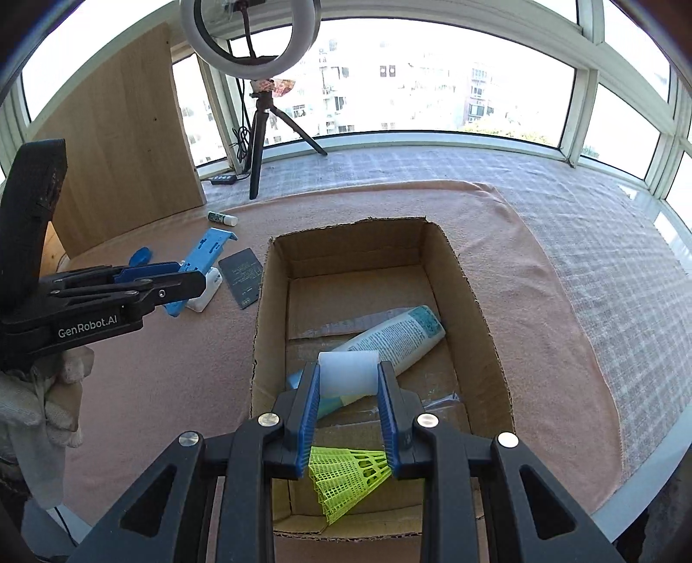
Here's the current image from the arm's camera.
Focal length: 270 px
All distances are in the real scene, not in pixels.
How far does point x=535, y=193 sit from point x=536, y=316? Looks like 31.5 centimeters.
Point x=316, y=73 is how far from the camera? Its depth is about 40.7 centimeters.
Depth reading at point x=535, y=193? Estimated at 39.9 centimeters.
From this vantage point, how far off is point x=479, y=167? It's 45.4 centimeters away.
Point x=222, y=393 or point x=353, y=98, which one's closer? Point x=222, y=393 is nearer.
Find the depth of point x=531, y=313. The camera is 25.2 centimeters from point x=531, y=313.
